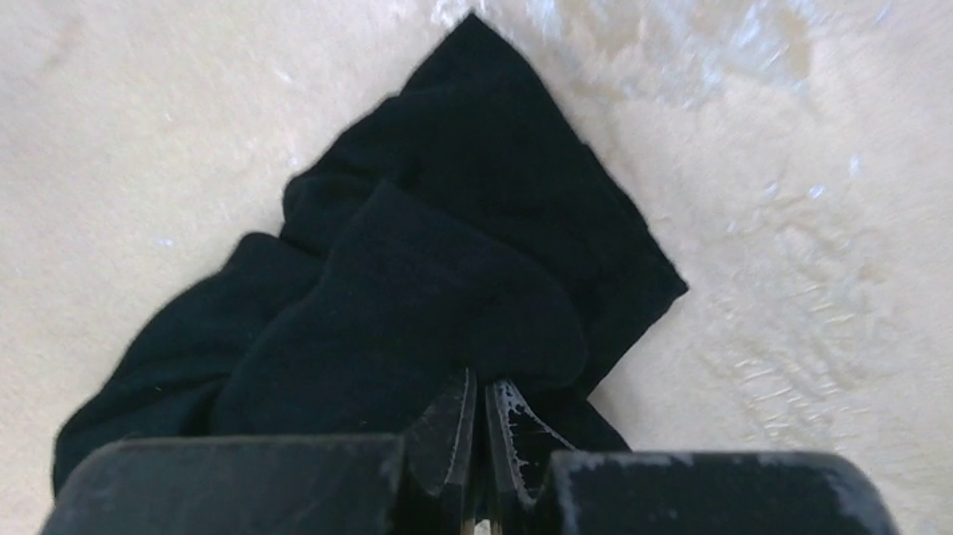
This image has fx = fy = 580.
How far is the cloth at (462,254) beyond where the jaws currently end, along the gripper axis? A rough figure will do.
0.04 m
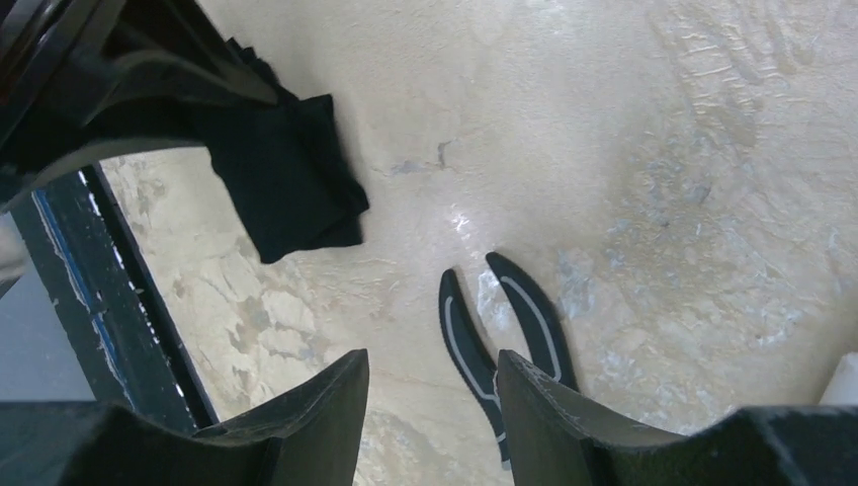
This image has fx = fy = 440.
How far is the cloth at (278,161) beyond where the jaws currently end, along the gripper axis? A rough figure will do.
0.11 m
